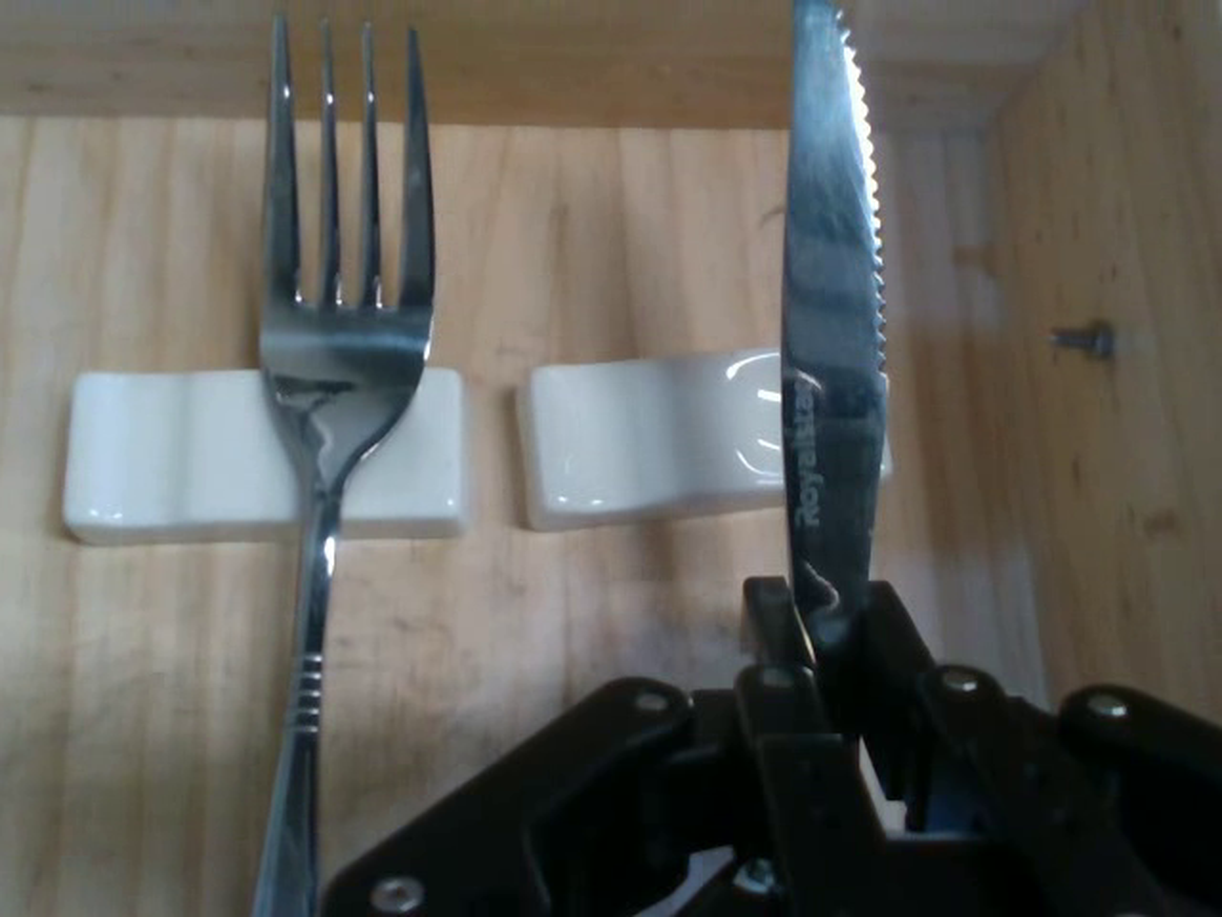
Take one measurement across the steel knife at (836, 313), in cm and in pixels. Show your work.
Real span ≈ 1.4 cm
Edges: (783, 313), (881, 313)
Span in pixels = 881 - 783 = 98 px
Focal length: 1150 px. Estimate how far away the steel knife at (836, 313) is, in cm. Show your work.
Depth = focal length · real span / span in pixels = 1150 · 1.4 / 98 = 16.4 cm
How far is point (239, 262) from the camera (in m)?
0.249
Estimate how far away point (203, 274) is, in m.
0.247
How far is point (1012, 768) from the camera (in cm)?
11.4
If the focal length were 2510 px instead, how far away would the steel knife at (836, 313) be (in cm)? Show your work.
Depth = focal length · real span / span in pixels = 2510 · 1.4 / 98 = 35.9 cm
